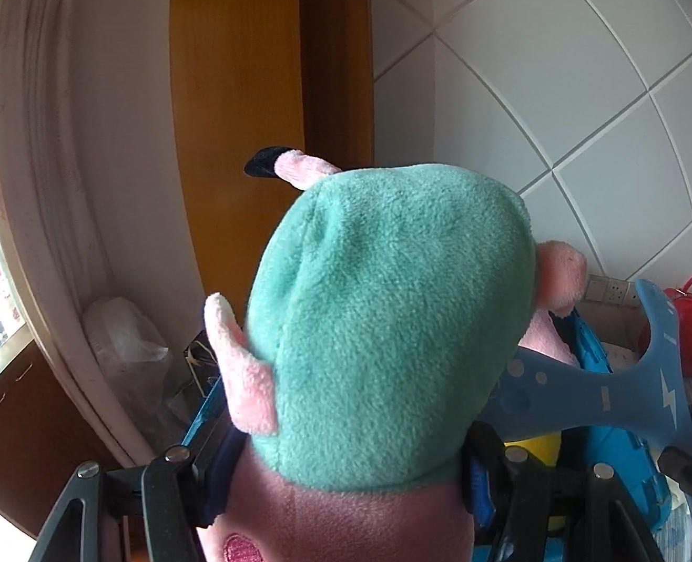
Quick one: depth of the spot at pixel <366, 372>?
6.9 cm
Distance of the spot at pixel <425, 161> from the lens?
69.5 cm
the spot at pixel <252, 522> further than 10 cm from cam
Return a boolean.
false
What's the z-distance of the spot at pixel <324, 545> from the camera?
6.1 cm
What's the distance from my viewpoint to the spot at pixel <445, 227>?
7.9 cm
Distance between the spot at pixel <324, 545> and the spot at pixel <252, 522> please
2.2 cm
